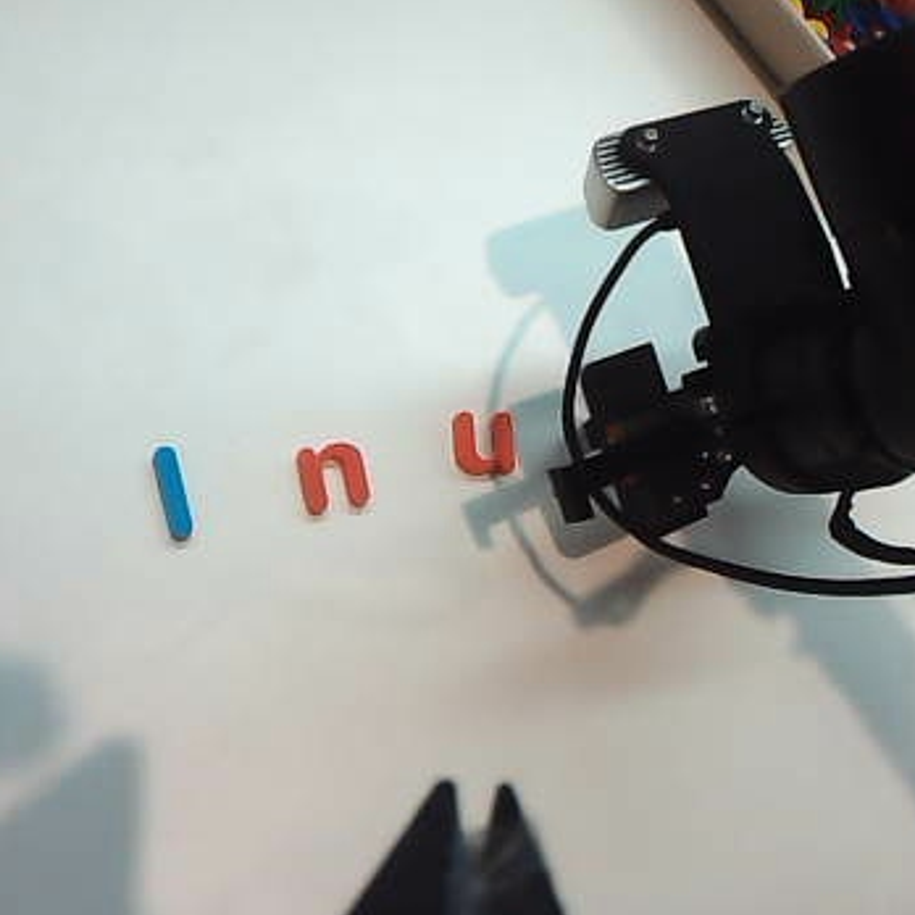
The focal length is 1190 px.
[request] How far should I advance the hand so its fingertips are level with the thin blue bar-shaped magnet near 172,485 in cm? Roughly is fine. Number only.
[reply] 26
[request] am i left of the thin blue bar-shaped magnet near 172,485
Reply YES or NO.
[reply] NO
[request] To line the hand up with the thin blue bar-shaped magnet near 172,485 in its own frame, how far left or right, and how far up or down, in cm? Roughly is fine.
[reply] left: 13, down: 15
